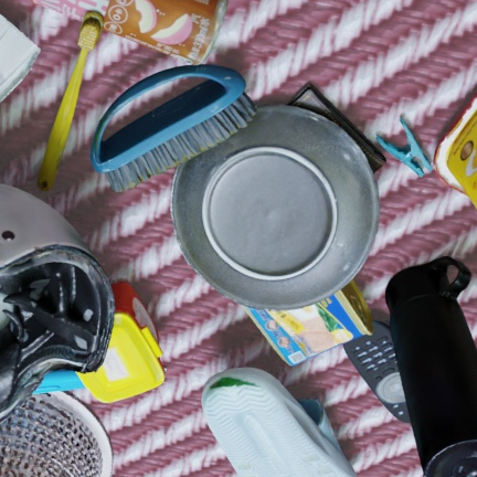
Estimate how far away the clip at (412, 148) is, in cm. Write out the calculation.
Edges: (375, 135), (432, 169)
Physical size across the view ≈ 5.5 cm
Size in the image = √((432 − 375)² + (169 − 135)²) = 66 px
Focal length ≈ 1010 px
Depth = focal length × physical size ÷ size in the image = 1010 × 5.5 ÷ 66 = 84.2 cm
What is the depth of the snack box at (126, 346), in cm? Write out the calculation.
Edges: (120, 280), (120, 401)
Physical size across the view ≈ 11.2 cm
Size in the image = 401 − 280 = 121 px
Depth = focal length × physical size ÷ size in the image = 1010 × 11.2 ÷ 121 = 93.5 cm
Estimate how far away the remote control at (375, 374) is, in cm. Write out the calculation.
Edges: (377, 320), (402, 421)
Physical size across the view ≈ 10.0 cm
Size in the image = √((402 − 377)² + (421 − 320)²) = 104 px
Depth = focal length × physical size ÷ size in the image = 1010 × 10.0 ÷ 104 = 97.1 cm
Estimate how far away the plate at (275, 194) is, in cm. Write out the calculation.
Edges: (171, 206), (379, 206)
Physical size across the view ≈ 17.4 cm
Size in the image = 379 − 171 = 208 px
Depth = focal length × physical size ÷ size in the image = 1010 × 17.4 ÷ 208 = 84.5 cm
